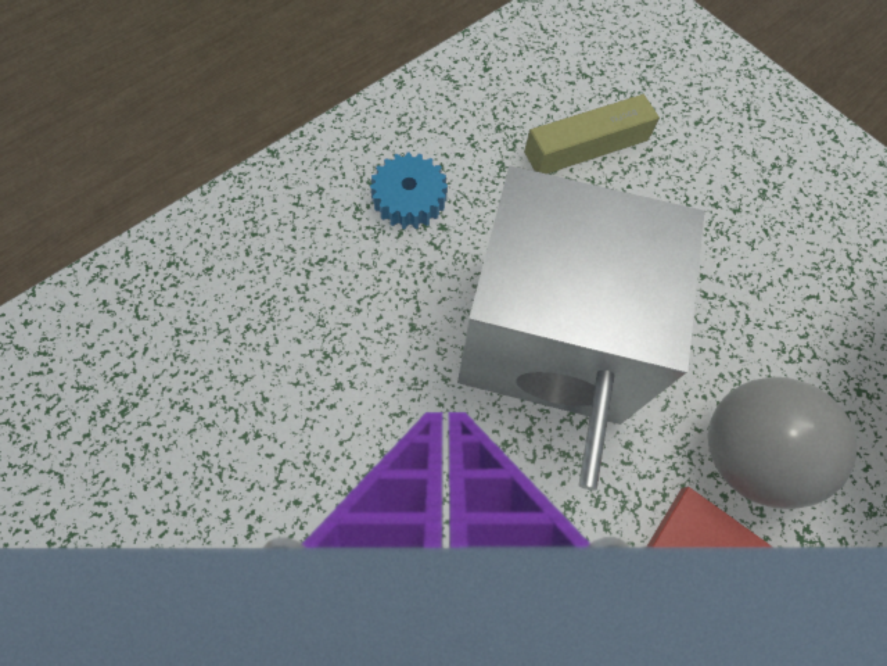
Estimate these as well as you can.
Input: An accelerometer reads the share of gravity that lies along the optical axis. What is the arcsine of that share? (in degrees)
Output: 68 deg
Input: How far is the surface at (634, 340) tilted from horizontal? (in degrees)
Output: 0 deg
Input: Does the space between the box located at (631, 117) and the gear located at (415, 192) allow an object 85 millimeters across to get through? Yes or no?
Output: no
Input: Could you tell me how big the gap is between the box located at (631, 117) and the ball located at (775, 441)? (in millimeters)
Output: 152 millimeters
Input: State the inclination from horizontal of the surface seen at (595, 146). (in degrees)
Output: 89 deg
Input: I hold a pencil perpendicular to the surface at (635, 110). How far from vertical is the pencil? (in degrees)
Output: 0 deg
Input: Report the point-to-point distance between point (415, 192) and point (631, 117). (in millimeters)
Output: 130 millimeters
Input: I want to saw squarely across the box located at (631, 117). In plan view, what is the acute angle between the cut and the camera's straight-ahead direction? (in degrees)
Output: 22 deg
